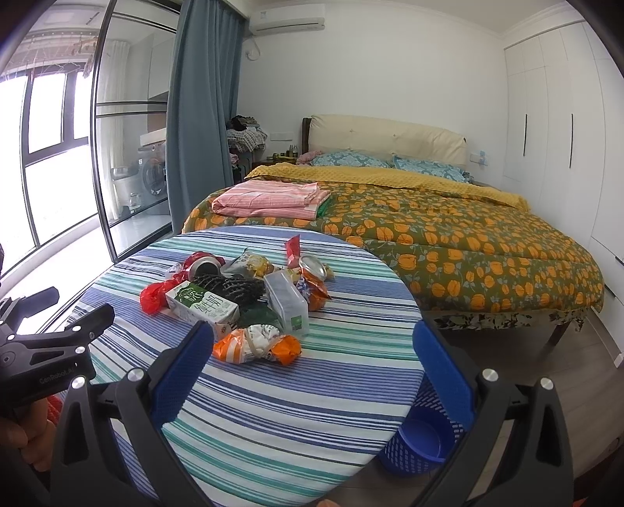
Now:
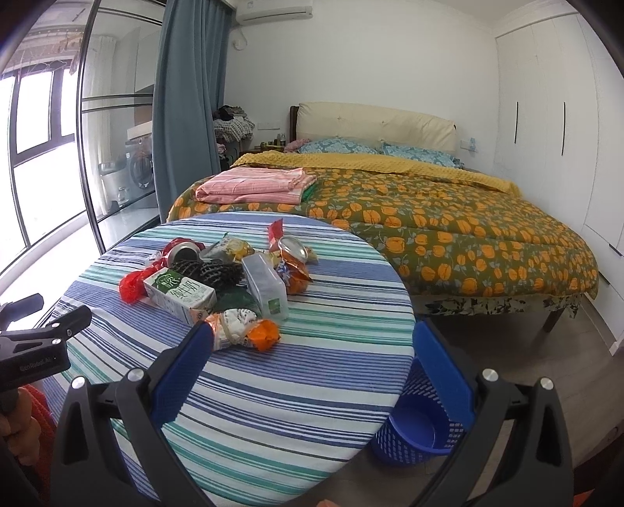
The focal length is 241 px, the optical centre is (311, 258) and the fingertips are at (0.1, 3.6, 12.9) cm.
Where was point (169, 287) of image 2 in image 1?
[192, 301]
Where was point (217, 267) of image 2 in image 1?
[240, 283]
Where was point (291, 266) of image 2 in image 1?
[311, 284]
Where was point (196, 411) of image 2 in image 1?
[221, 420]
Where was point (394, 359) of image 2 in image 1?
[407, 373]
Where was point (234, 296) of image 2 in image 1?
[258, 312]
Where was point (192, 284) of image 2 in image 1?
[215, 298]
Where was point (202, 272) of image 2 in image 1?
[224, 287]
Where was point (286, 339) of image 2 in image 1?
[307, 354]
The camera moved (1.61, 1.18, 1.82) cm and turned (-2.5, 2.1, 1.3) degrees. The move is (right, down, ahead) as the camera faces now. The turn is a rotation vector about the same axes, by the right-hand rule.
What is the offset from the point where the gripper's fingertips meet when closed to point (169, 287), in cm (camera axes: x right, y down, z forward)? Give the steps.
Same point in image 1: (192, 301)
Lens distortion: too large to triangulate
Depth by eye ≈ 28.8 cm
Right of the camera ≈ -19.6 cm
Down from the camera ≈ 4.0 cm
From the fingertips = (right, down, depth) − fingertips = (-19.6, 4.0, 28.8) − (0.1, 3.6, 12.9) = (-19.7, 0.4, 15.9) cm
Is that point where the fingertips would close? no
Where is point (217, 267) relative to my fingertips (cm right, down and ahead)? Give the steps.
Same point in image 1: (240, 283)
Lens distortion: too large to triangulate
Depth by eye ≈ 32.3 cm
Right of the camera ≈ -13.4 cm
Down from the camera ≈ 1.3 cm
From the fingertips = (right, down, depth) − fingertips = (-13.4, 1.3, 32.3) − (0.1, 3.6, 12.9) = (-13.5, -2.3, 19.4) cm
Is that point where the fingertips would close? no
